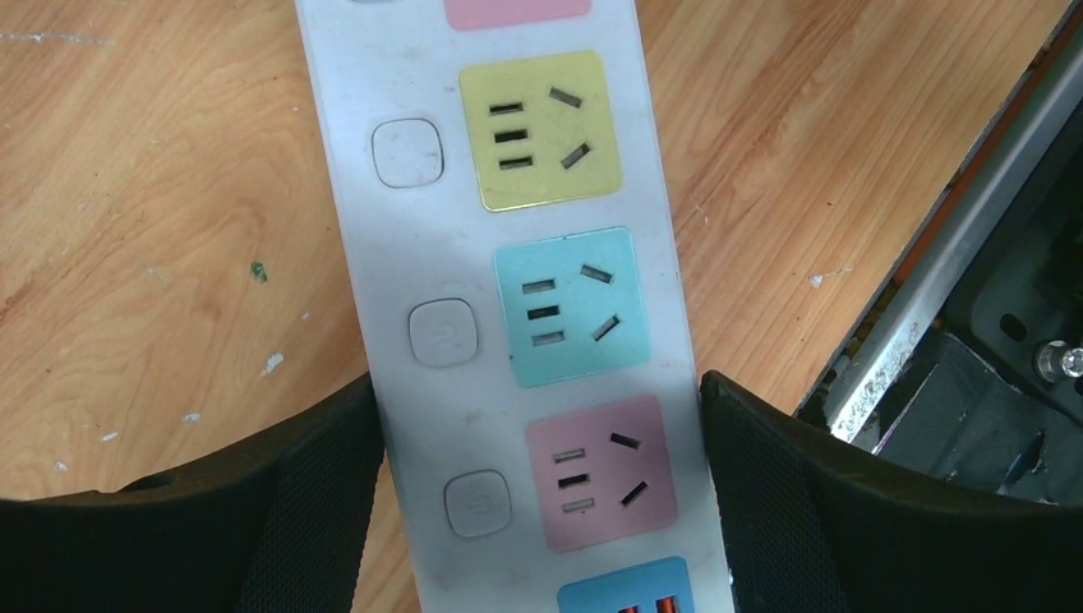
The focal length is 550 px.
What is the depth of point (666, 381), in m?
0.134
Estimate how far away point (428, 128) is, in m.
0.124
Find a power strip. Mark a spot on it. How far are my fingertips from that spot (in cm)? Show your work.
Where the fingertips would meet: pixel (548, 381), depth ≈ 14.9 cm
Power strip: pixel (487, 114), depth ≈ 12.5 cm
Ahead = object depth − fingertip depth = 12.5 − 14.9 = -2.4 cm
Right of the fingertips ≈ -1.4 cm
Down from the fingertips ≈ -6.4 cm
Total distance = √(ahead² + right² + down²) = √((-2.4)² + (-1.4)² + (-6.4)²) = 7.0 cm
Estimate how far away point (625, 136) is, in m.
0.131
